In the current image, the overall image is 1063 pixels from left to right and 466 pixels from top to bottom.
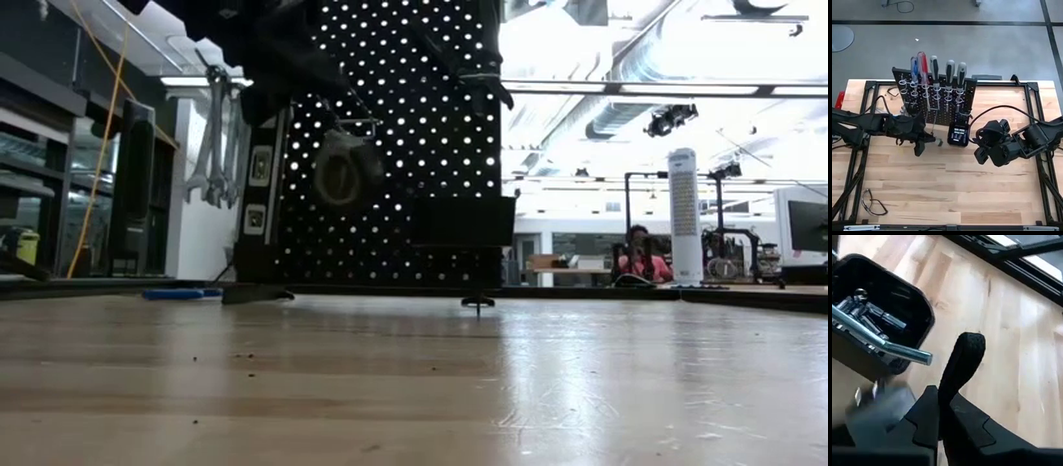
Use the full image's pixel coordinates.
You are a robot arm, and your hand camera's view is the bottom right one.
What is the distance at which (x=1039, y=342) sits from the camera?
1.696ft

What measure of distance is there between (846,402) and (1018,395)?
0.887 ft

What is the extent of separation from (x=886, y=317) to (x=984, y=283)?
0.977 feet

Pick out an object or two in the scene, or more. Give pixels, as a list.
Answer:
- long metal hook [865, 331]

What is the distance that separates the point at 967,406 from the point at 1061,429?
0.392 m

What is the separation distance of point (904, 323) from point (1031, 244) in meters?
0.395

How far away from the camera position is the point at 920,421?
0.232 feet

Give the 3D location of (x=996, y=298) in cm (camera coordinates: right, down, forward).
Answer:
(9.9, -10.9, 53.0)

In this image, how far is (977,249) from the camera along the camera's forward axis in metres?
0.579

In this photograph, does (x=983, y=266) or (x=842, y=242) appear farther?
(x=983, y=266)

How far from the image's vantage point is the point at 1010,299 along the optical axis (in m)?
0.555

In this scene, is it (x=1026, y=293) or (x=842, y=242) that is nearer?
(x=842, y=242)

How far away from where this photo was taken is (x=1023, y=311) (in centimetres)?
55.5

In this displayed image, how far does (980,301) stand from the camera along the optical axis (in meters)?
0.499

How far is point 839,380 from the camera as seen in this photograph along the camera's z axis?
0.277m

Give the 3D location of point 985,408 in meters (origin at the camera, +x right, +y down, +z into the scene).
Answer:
(0.054, 0.084, 0.364)

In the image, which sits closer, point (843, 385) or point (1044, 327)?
point (843, 385)

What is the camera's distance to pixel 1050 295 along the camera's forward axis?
635 mm
